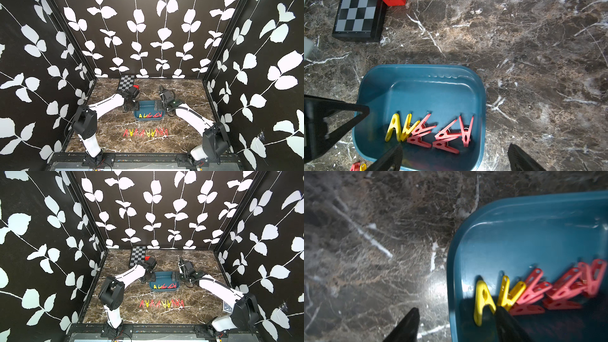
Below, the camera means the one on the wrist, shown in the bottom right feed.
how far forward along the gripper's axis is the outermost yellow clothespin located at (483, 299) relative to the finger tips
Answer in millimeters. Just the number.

45

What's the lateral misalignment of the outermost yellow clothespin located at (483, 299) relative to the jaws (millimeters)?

36 right

